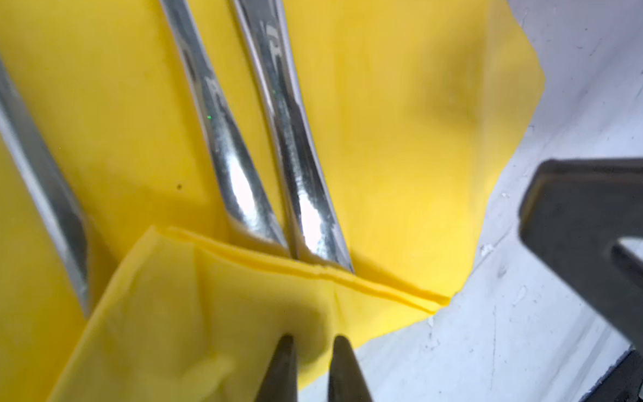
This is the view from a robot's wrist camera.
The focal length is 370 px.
[INFO] 3D dist the surface at (10, 396) to the surface at (307, 340): 6cm.
[INFO] z offset the surface at (510, 341) from the surface at (281, 72): 10cm.
[INFO] straight-line distance the surface at (510, 341) to the surface at (230, 205): 16cm.
[INFO] the surface at (198, 365) depth (from camera): 9cm.
[INFO] line length the surface at (281, 72) to the surface at (198, 365): 7cm.
[INFO] measured depth of the surface at (10, 396): 8cm.
[INFO] camera distance difference the surface at (574, 33) vs the surface at (307, 340): 4cm.
